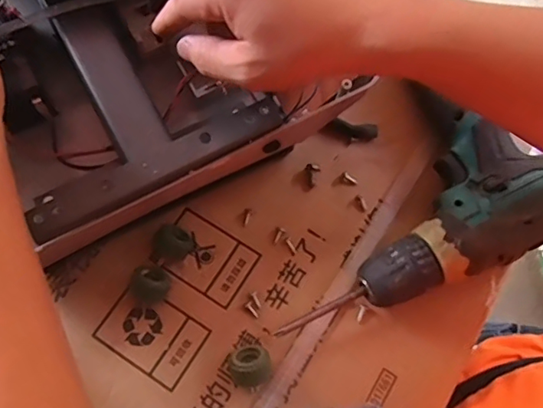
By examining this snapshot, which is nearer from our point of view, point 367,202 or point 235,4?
point 235,4

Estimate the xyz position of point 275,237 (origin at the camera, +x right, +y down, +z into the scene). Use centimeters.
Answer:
(0.3, 2.5, 40.0)

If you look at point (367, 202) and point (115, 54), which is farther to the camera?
point (367, 202)

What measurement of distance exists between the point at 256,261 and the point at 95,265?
0.12 metres

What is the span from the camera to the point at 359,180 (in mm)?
421

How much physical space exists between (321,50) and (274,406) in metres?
0.23

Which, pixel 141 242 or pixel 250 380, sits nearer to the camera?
pixel 250 380

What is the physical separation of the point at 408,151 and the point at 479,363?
189mm

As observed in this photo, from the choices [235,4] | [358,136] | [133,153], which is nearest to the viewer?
[235,4]

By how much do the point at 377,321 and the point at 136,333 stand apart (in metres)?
0.17

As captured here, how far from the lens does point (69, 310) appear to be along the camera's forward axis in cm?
36.9

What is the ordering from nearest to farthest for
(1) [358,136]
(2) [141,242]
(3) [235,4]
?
(3) [235,4], (2) [141,242], (1) [358,136]

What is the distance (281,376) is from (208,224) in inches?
4.84

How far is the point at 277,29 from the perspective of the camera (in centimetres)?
27.9

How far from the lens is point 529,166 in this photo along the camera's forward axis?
38.3 centimetres

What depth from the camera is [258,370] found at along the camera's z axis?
0.34 m

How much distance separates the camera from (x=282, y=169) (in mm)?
416

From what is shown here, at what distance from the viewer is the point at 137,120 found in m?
0.35

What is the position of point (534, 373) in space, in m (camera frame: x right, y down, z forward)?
(0.193, 0.125, 0.402)

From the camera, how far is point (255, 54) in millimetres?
289

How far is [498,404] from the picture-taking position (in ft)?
1.24

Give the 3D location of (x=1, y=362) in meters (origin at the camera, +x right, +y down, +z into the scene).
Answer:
(-0.117, 0.069, 0.222)

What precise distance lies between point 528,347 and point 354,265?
183 millimetres
